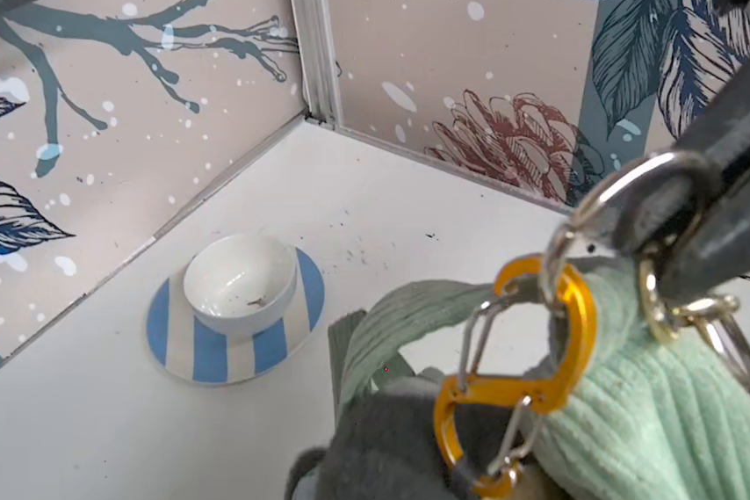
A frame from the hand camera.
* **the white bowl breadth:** 4.7 inches
